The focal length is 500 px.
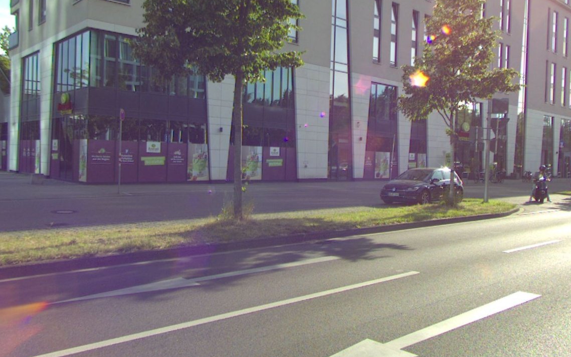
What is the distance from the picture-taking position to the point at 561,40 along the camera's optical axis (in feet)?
196

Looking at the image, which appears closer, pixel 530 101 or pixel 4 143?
pixel 4 143

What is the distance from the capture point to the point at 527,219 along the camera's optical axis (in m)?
15.2

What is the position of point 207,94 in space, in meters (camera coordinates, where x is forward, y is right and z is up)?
(25.74, -4.11, 4.24)

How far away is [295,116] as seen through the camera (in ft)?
99.9

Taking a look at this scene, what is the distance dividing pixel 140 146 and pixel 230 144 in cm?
549

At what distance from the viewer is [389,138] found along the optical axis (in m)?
37.1

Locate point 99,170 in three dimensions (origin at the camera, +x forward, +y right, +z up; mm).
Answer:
(21907, -8462, 333)

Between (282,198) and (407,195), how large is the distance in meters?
4.85

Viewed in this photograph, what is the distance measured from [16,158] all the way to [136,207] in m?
18.2

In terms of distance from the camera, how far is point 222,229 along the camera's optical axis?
32.1ft

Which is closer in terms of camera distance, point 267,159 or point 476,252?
point 476,252

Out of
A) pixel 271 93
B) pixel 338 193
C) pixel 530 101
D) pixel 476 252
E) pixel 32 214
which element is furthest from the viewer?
pixel 530 101

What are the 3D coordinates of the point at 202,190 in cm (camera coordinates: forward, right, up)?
(2193, -369, -50)

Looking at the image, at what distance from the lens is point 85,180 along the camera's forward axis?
848 inches

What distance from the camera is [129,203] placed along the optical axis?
16.1 m

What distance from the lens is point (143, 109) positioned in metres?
23.3

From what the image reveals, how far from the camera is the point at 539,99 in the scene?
184 ft

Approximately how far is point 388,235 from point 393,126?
27.7 meters

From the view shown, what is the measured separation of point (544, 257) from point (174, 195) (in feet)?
44.9

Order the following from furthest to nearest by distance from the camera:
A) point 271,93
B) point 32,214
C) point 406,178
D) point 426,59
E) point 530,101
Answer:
point 530,101, point 271,93, point 406,178, point 426,59, point 32,214

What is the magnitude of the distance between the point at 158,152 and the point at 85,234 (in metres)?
15.6

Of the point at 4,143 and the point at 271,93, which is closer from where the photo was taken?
the point at 271,93
